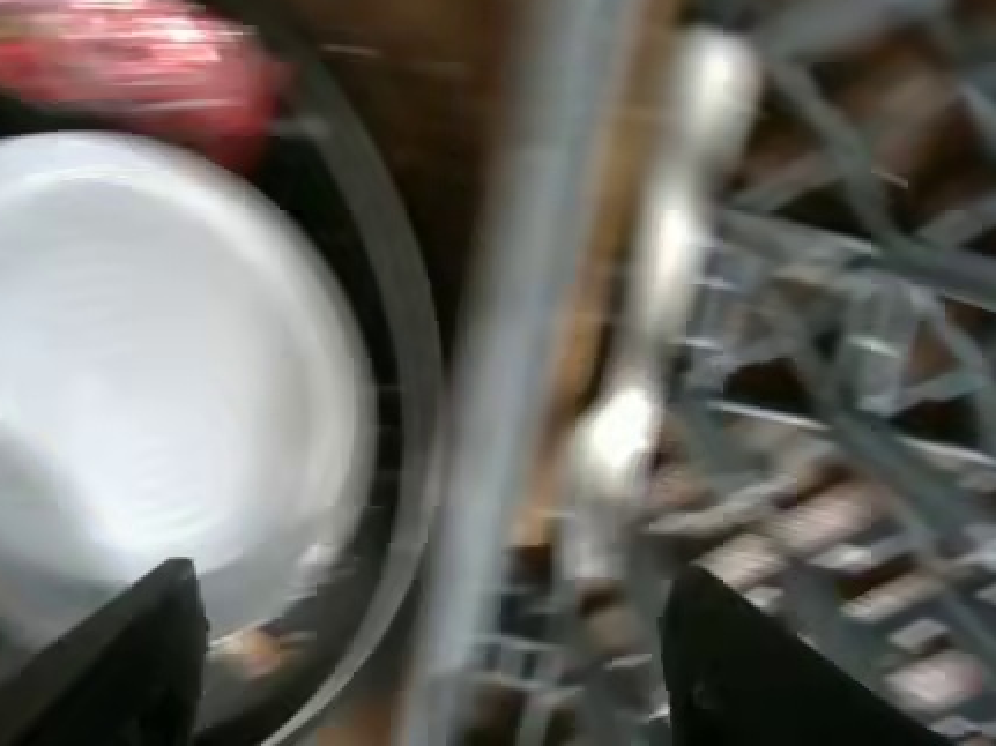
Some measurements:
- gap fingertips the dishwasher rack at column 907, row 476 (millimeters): 212
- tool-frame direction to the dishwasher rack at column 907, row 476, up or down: down
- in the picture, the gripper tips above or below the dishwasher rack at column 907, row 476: below
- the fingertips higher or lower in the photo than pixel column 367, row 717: higher
